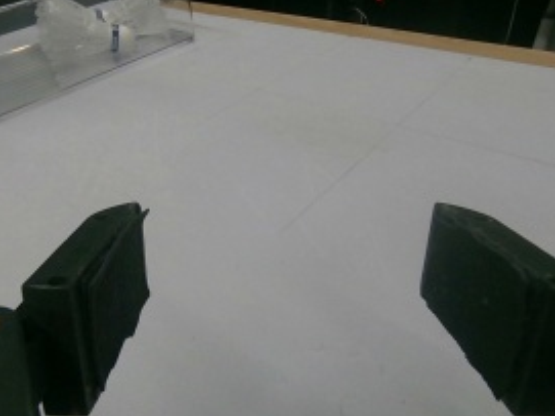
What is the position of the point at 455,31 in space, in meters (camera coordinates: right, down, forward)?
(0.558, -0.554, 1.452)

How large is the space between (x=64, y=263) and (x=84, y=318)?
11mm

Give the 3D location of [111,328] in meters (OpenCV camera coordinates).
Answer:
(-0.030, 0.022, 0.079)

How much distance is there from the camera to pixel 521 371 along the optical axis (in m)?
0.08

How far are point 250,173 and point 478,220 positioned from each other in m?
0.18

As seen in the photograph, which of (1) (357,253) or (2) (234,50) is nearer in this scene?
(1) (357,253)

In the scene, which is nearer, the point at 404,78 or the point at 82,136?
the point at 82,136

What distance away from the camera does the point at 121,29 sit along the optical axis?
395 mm

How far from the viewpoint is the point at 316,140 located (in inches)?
11.52

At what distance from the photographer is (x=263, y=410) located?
0.493 ft

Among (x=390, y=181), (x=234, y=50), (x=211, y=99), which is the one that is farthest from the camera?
(x=234, y=50)

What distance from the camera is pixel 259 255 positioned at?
0.691ft

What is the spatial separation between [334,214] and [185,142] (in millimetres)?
120

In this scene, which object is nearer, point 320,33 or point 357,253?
point 357,253

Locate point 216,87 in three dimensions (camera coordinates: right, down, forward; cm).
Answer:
(-5.1, -9.9, 36.5)

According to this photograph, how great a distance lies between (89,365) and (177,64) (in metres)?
0.38

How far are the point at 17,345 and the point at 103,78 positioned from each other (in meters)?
0.37

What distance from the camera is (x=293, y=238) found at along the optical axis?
0.22m

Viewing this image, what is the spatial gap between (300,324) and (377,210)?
0.08 m

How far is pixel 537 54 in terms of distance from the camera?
39.4cm

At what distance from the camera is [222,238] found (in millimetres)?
220

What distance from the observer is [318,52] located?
419 mm

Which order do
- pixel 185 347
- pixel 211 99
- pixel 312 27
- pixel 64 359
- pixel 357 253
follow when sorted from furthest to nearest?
pixel 312 27 > pixel 211 99 > pixel 357 253 > pixel 185 347 > pixel 64 359
